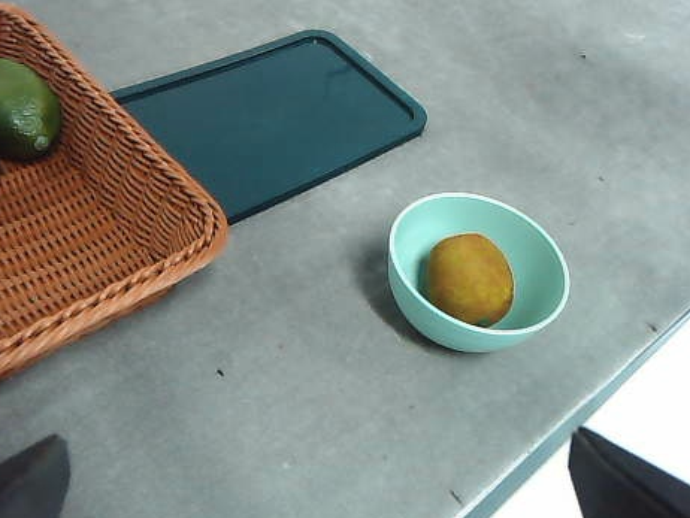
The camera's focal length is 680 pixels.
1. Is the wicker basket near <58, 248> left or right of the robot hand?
Left.
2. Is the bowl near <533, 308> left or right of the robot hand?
Right.
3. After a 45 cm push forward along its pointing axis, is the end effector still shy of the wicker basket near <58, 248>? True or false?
false
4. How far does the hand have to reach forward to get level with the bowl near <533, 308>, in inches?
Roughly 12.6 in ahead of the tips.
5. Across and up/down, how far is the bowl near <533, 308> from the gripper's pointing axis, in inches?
To center the bowl near <533, 308> on the tool axis, the gripper moves 5.6 in to the right and 4.1 in down.
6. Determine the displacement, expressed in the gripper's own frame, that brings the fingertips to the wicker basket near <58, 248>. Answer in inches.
You'd move 6.8 in to the left, 2.4 in down and 12.7 in forward.
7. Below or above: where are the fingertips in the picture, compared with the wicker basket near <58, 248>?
The fingertips appear below the wicker basket near <58, 248> in the picture.
